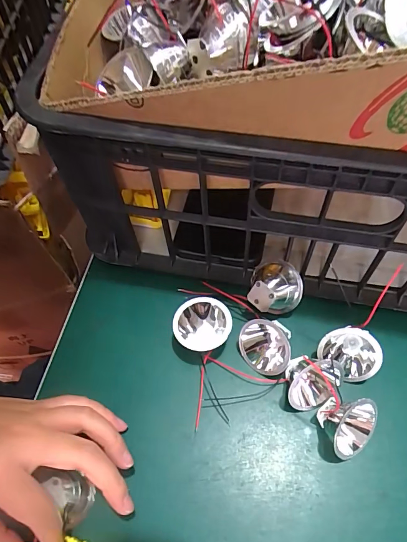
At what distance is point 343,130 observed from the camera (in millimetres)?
207

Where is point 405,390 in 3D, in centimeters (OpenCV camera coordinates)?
(15.3, 9.2, 26.0)

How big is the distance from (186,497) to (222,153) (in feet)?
0.728

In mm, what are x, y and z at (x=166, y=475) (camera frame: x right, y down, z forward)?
(-27, 147, 236)

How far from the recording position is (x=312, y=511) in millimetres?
218

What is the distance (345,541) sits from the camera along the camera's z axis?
205mm

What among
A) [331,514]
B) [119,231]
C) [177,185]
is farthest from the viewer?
[119,231]

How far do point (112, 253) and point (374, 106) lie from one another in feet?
0.766

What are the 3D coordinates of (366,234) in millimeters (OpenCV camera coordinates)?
(110, -20, 254)

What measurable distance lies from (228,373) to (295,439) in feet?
0.233

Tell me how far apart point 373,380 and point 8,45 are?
1.680 ft

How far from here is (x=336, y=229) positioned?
10.08 inches

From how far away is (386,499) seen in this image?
0.220 m

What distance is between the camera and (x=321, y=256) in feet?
1.076

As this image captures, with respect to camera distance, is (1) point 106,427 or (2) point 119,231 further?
(2) point 119,231

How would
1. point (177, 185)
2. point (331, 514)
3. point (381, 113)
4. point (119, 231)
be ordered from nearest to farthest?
point (381, 113), point (331, 514), point (177, 185), point (119, 231)

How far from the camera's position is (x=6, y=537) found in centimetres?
20.0

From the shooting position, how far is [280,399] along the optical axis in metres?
0.265

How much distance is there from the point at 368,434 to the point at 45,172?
424mm

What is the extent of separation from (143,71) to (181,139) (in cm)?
6.6

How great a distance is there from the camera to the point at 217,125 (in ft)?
0.730

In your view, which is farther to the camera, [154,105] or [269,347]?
[269,347]

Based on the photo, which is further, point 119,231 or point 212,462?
point 119,231
